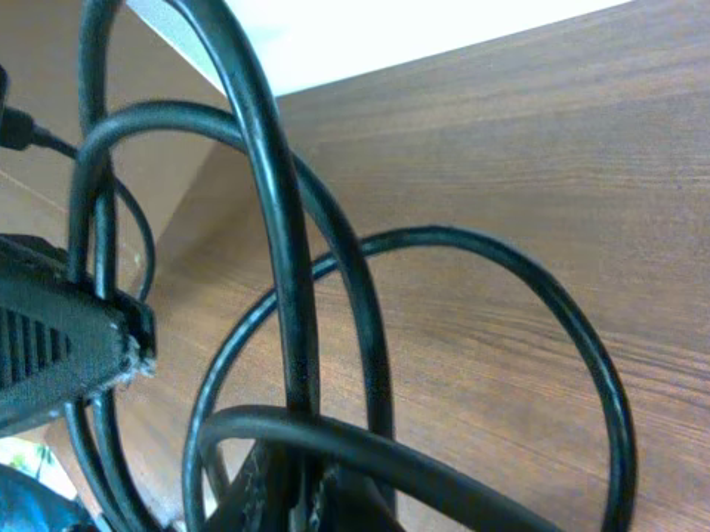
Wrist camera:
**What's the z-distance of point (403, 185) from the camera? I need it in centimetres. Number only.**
61.5

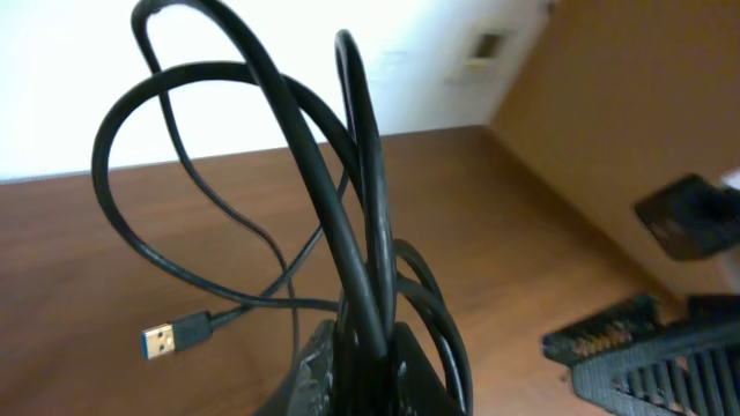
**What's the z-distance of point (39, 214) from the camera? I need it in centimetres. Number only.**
46.5

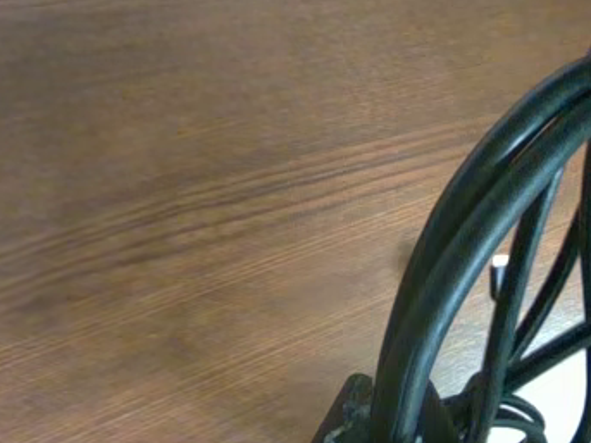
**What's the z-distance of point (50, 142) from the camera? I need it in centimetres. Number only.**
34.0

